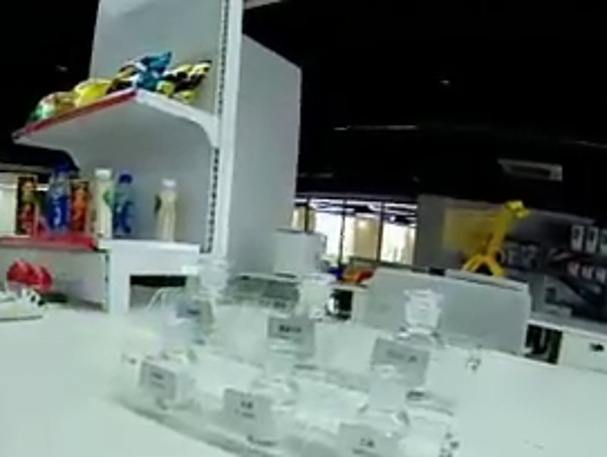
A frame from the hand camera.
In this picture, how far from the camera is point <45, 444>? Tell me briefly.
Maybe 31.8 cm.
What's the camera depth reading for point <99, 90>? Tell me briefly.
Depth: 125.0 cm.
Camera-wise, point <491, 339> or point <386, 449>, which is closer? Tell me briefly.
That's point <386, 449>.
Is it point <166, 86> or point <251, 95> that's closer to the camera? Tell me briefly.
The closer one is point <166, 86>.
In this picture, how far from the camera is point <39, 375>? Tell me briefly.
I'd estimate 49.2 cm.
